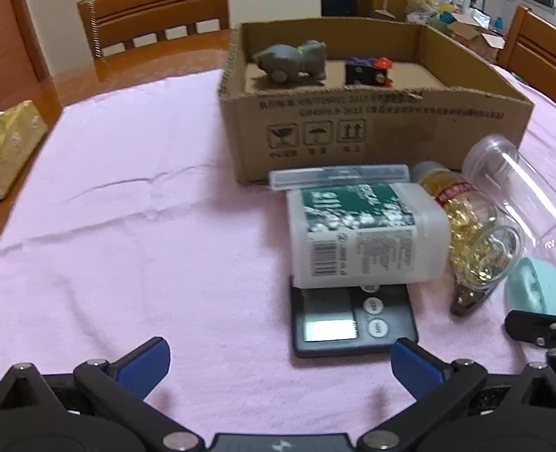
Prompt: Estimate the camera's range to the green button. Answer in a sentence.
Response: The camera can't see the green button from here.

Prompt: Locate a cardboard box and estimate the distance from the camera (mm).
Response: 376,131, 231 mm

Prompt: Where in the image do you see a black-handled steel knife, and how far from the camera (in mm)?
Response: I don't see any black-handled steel knife in this image.

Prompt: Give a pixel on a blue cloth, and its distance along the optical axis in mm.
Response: I can't spot any blue cloth.

